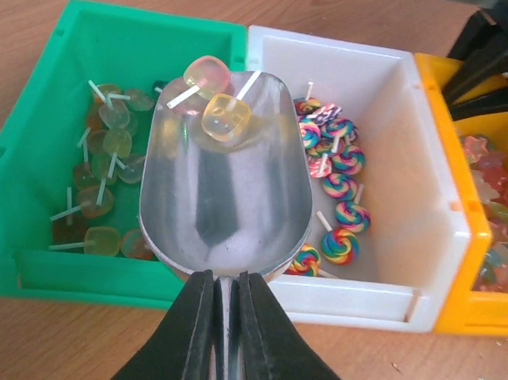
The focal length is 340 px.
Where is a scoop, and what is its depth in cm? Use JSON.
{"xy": [225, 209], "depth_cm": 12.8}
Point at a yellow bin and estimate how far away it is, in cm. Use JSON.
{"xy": [469, 312], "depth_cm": 19.0}
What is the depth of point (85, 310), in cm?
20.0
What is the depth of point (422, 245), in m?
0.190
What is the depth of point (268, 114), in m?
0.143
